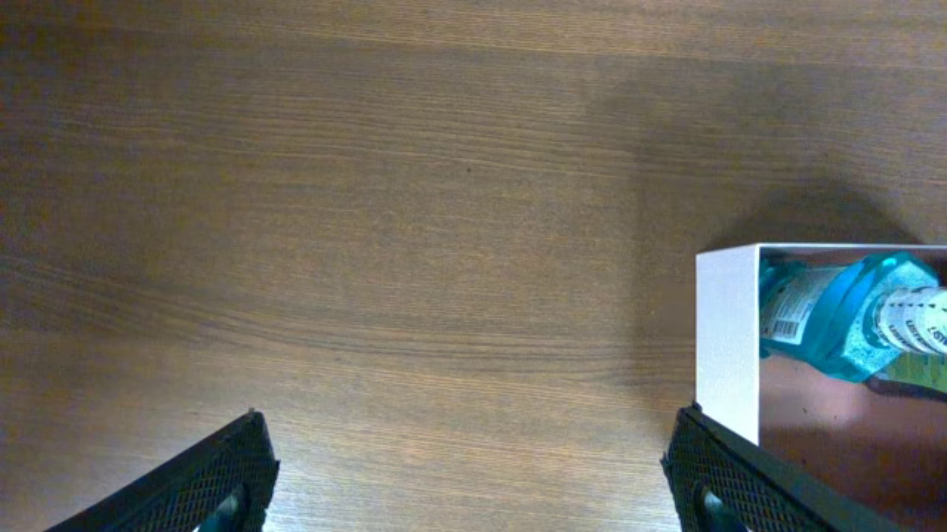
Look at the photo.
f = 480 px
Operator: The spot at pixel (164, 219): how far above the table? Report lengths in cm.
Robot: about 0.0 cm
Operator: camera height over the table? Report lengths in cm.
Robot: about 39.9 cm
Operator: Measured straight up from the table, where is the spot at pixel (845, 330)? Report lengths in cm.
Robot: about 12.8 cm
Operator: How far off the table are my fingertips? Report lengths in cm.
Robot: about 30.3 cm
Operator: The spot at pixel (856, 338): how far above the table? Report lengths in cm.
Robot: about 13.4 cm
